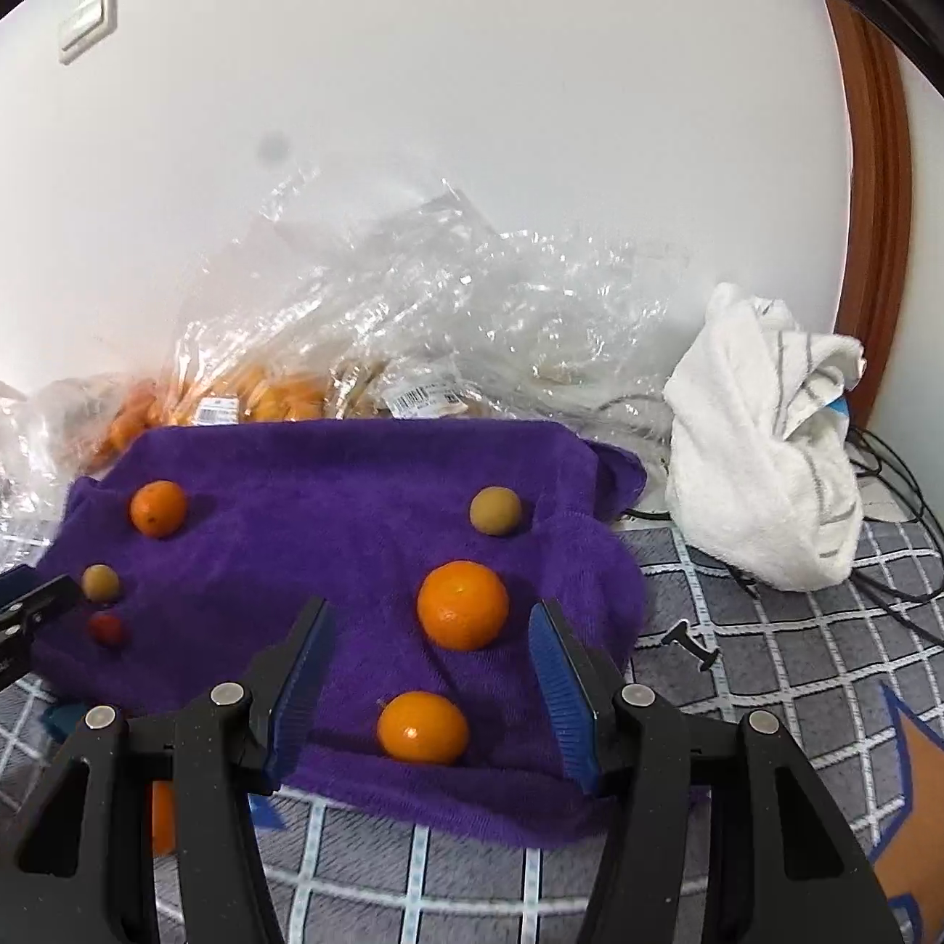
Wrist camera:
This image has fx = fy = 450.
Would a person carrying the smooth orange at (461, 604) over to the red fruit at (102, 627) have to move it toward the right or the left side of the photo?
left
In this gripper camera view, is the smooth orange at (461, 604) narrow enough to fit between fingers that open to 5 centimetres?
yep
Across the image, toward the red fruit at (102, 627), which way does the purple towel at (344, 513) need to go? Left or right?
left
